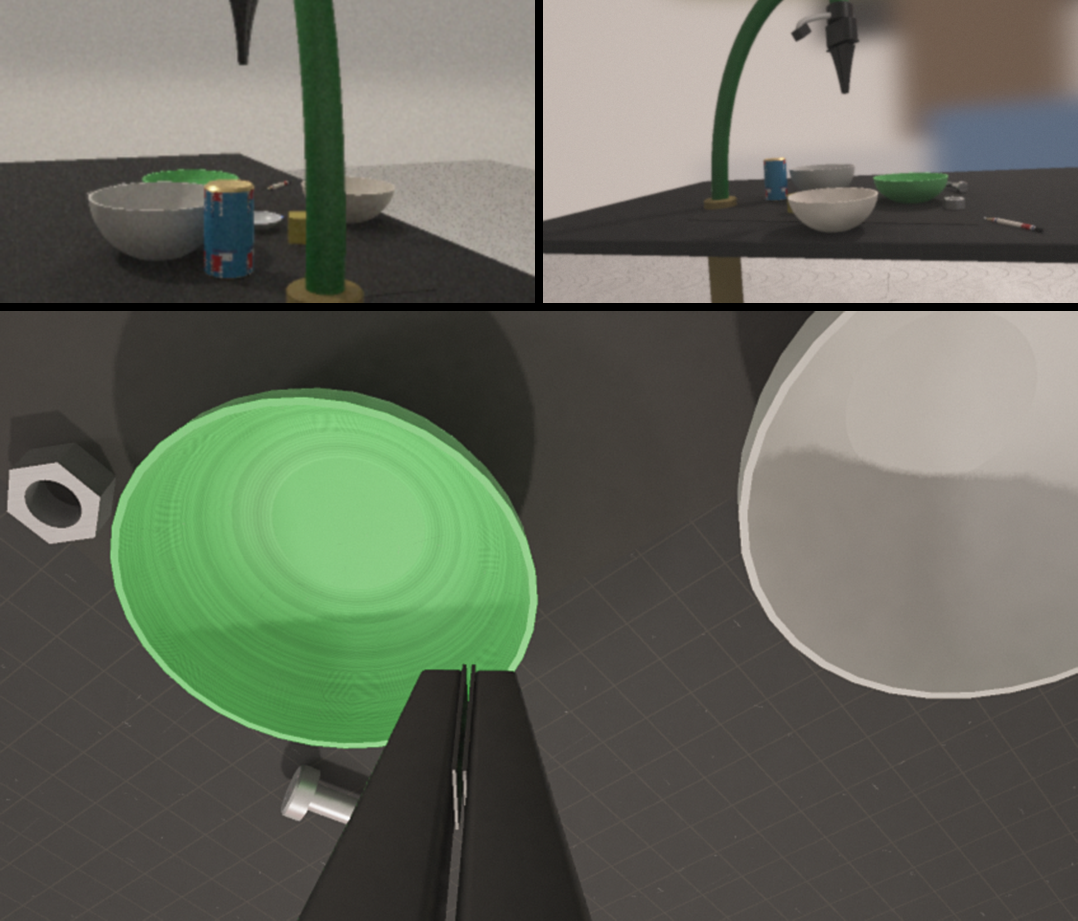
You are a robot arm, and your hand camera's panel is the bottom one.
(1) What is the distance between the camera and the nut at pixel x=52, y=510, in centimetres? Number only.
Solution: 45
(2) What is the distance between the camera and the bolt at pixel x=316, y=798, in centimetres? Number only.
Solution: 55
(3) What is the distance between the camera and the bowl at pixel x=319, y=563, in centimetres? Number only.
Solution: 47
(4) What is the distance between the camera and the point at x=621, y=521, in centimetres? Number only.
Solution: 46
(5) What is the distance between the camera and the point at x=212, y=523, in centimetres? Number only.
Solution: 45
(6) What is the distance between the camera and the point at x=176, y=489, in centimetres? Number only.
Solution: 42
